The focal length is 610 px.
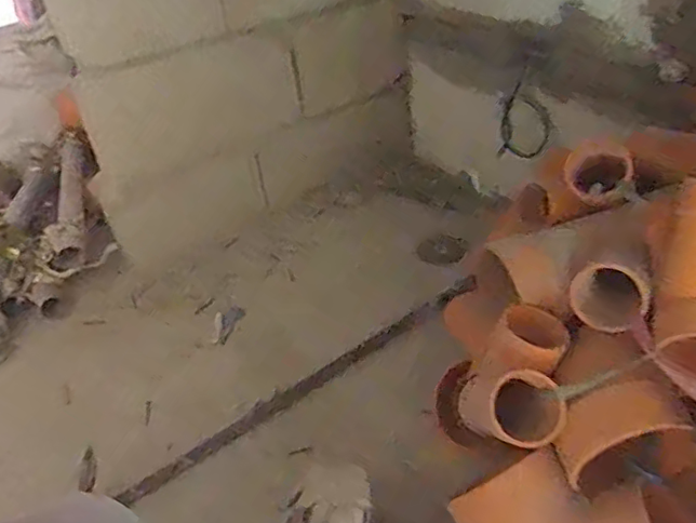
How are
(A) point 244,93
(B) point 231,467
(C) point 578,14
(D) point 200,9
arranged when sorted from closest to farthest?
(B) point 231,467, (C) point 578,14, (D) point 200,9, (A) point 244,93

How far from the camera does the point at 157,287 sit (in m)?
1.142

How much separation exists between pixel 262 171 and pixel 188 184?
0.154 m

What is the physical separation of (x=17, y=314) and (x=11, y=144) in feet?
2.465

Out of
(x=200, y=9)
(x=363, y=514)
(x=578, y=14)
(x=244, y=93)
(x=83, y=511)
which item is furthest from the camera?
(x=244, y=93)

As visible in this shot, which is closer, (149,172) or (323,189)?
(149,172)

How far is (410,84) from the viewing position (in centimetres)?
132.8

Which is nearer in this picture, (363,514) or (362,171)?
(363,514)

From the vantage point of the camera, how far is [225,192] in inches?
49.40

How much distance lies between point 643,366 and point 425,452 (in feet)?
1.158

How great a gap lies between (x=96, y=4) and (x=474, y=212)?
805mm

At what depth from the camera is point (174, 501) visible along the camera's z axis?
2.655ft

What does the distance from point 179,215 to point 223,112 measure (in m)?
0.221

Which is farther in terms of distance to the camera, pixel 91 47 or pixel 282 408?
pixel 91 47

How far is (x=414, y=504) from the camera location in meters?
0.765

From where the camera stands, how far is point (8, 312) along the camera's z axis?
3.604ft

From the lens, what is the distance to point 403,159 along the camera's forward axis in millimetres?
1374

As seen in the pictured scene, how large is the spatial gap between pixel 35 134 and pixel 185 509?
123.9cm

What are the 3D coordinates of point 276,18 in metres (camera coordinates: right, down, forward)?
(-0.136, -0.460, 1.158)

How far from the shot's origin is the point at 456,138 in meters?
1.349

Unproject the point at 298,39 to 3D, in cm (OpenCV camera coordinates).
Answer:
(-9.7, -43.8, 120.3)

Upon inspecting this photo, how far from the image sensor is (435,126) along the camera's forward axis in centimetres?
135.4

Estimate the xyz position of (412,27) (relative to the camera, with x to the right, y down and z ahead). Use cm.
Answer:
(13.4, -48.7, 127.2)
